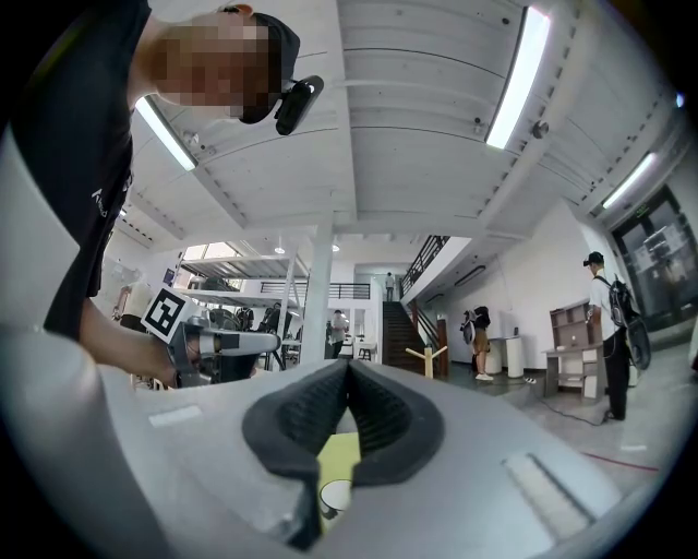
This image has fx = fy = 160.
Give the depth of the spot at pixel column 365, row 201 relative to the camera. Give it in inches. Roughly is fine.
approx. 94 in
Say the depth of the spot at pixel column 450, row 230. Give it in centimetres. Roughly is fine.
approx. 241 cm
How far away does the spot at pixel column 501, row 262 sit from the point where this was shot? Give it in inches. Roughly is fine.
approx. 124 in
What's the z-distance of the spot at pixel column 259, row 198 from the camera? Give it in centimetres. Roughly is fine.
approx. 231 cm
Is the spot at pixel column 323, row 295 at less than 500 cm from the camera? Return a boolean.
true
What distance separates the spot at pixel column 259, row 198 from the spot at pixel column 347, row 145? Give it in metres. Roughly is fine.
approx. 1.70 m
